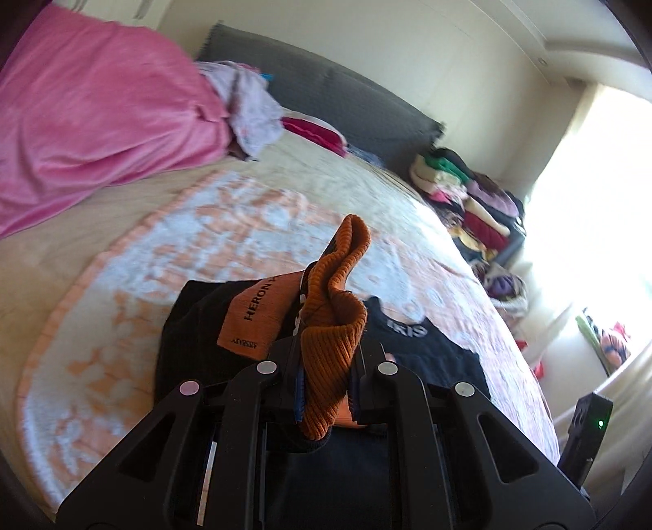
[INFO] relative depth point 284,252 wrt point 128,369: 10 inches
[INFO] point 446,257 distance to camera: 35 inches
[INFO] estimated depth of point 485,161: 85 inches
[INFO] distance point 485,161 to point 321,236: 102 inches
